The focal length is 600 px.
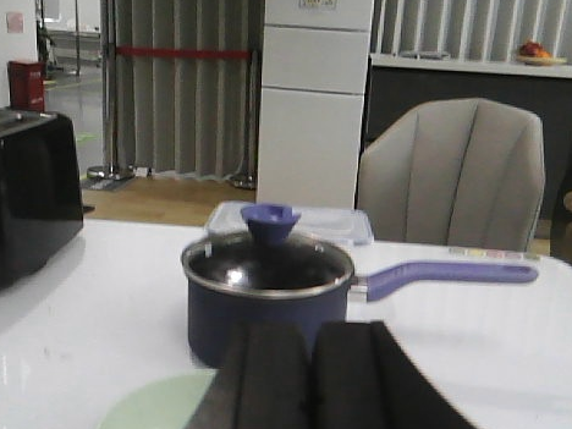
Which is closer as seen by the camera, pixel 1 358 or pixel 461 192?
pixel 1 358

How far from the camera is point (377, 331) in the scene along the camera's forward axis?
0.108 m

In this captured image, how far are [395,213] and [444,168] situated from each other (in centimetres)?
17.9

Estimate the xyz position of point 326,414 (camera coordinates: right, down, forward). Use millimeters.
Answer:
(6, 29, 88)

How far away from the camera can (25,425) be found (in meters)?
0.482

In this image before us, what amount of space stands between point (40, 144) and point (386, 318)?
46.7 cm

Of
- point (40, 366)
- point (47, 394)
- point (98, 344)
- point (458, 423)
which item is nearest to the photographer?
point (458, 423)

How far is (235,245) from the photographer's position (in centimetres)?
61.4

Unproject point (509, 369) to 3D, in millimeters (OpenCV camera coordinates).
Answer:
(223, 155, 603)

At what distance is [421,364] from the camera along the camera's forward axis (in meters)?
0.602

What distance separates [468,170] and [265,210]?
1.113m

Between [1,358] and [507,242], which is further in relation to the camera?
[507,242]

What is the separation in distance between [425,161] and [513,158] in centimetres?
23.0

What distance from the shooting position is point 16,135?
0.693 meters

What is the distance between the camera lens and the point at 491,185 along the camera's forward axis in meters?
1.541

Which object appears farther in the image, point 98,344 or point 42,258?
point 42,258

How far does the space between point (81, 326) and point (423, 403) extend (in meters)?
0.605

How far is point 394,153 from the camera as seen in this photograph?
5.302 feet

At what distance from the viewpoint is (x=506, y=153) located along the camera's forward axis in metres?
1.518

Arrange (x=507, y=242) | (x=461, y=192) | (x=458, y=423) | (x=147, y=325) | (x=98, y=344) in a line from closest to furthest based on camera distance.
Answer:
(x=458, y=423), (x=98, y=344), (x=147, y=325), (x=507, y=242), (x=461, y=192)

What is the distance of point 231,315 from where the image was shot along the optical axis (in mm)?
537

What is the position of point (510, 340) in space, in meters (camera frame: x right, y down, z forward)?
(0.247, 0.138, 0.663)

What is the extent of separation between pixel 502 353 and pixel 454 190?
3.399ft
